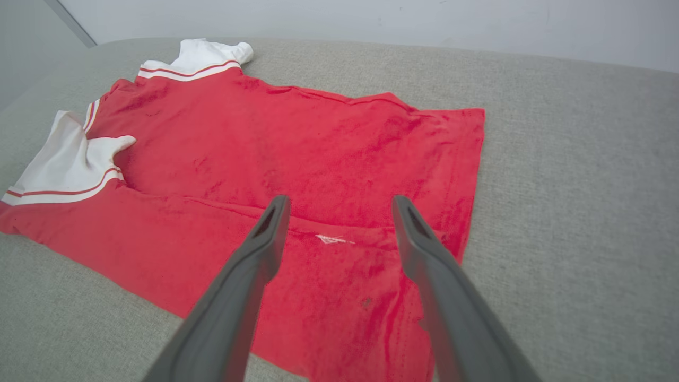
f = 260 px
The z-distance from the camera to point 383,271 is 7 in.
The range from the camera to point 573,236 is 7 in.
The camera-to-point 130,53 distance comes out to 18 in.
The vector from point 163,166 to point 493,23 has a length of 21 in.
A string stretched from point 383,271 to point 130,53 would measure 23 in.
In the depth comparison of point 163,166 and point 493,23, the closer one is point 163,166.
